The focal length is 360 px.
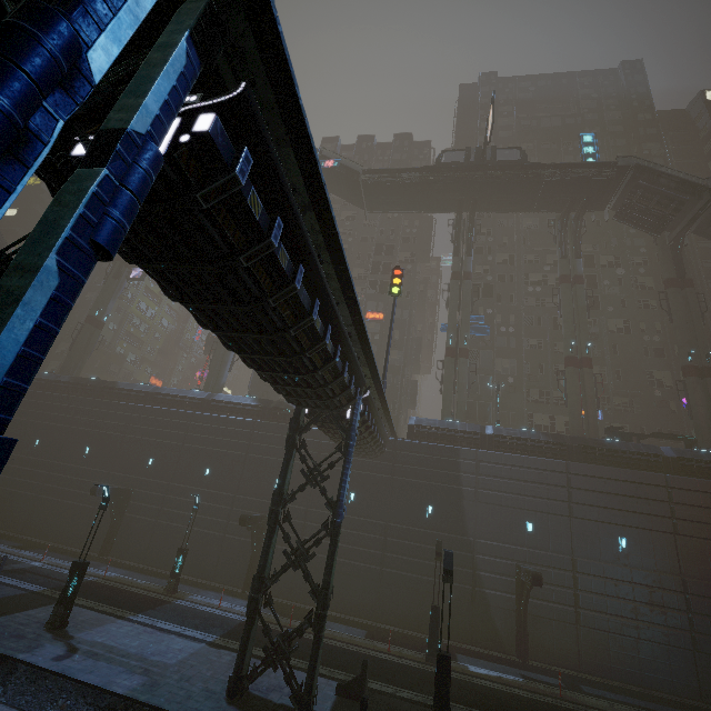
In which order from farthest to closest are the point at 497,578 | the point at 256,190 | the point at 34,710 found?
the point at 497,578 → the point at 34,710 → the point at 256,190

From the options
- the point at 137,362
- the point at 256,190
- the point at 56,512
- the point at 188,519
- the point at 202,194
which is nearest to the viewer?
the point at 202,194

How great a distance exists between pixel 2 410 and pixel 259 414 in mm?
29420

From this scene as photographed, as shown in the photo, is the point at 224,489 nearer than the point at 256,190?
No

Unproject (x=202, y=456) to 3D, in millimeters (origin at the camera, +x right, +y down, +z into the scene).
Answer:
(-12723, 8374, 29609)

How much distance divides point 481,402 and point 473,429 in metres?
10.6

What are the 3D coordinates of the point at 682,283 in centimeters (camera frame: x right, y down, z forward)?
(3086, -676, 3353)

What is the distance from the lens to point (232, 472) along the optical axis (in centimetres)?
2883

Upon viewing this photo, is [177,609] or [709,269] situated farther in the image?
[709,269]

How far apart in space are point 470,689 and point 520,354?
31.6 m

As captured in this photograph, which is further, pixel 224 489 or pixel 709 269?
pixel 709 269

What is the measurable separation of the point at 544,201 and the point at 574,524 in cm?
3036

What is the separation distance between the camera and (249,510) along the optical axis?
89.9ft

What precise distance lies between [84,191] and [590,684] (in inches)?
1138

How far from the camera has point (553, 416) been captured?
1462 inches

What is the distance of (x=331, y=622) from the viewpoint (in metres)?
21.5

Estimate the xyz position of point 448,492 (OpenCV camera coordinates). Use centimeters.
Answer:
(664, 982, 2544)

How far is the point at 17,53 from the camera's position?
2.48 metres

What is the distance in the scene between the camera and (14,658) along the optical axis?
12.3 metres

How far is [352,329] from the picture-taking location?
12.1 m

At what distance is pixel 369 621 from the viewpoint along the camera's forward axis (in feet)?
75.5

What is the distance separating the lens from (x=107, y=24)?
311 centimetres

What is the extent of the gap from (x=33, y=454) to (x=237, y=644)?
2929 centimetres
